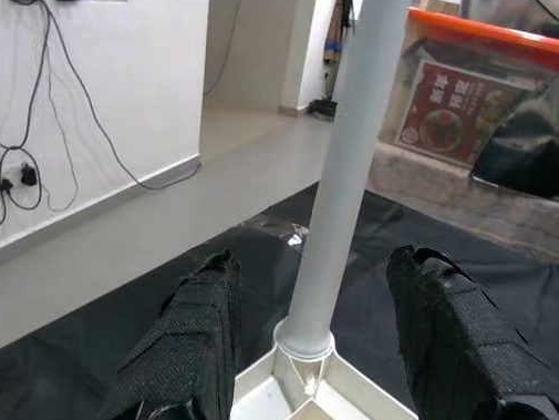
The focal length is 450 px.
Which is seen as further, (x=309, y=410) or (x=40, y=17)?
(x=40, y=17)

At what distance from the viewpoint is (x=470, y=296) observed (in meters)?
0.077

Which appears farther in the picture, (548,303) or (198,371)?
(548,303)

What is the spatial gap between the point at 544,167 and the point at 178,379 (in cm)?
100.7

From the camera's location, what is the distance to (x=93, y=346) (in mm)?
384

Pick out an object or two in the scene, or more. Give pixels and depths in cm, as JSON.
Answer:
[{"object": "orange-lidded box", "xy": [476, 91], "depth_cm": 91.2}]

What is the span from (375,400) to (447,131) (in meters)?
0.743

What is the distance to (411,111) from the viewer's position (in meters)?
0.981

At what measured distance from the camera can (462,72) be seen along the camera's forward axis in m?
0.915

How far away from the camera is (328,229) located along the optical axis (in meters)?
0.296

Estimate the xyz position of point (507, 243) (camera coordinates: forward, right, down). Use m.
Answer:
(0.939, 0.473, 0.069)

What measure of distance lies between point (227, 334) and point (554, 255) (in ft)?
3.279

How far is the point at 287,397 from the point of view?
0.340 m

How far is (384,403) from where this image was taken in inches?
13.72

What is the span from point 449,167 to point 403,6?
78.9 centimetres

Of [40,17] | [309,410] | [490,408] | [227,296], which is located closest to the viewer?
[490,408]

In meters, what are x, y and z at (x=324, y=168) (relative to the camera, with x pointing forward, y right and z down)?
(0.282, 0.028, -0.025)

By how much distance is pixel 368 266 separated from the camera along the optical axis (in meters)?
0.564
